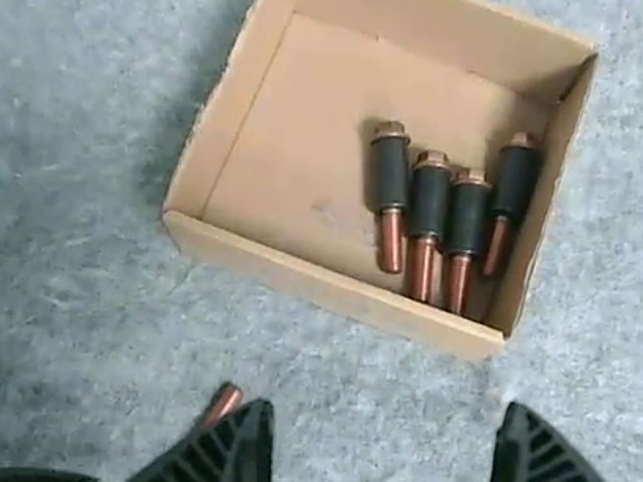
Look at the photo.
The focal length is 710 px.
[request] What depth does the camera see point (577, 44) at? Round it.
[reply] 0.33 metres
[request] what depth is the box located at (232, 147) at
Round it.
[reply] 0.36 metres
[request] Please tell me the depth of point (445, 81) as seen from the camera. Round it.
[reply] 0.38 metres
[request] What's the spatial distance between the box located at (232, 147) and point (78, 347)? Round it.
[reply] 0.12 metres
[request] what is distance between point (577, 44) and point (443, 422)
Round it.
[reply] 0.18 metres
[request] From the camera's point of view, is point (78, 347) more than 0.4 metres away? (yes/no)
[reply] No
